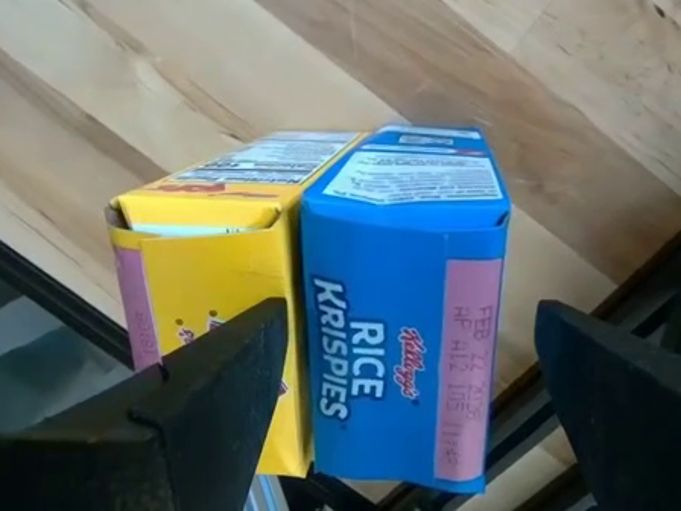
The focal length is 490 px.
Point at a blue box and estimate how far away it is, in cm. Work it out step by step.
Position in the image: (406, 207)
Opposite edges: (306, 294), (497, 313)
Size in pixels = √((497 − 306)² + (313 − 294)²) = 192 px
True size ≈ 4.0 cm
Distance from the camera = focal length × true size ÷ size in pixels = 490 × 4.0 ÷ 192 = 10.2 cm
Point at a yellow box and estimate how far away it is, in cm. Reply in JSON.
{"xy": [204, 227], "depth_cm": 10.3}
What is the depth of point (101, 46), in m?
0.222
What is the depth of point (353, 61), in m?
0.208
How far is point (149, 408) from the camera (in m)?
0.061
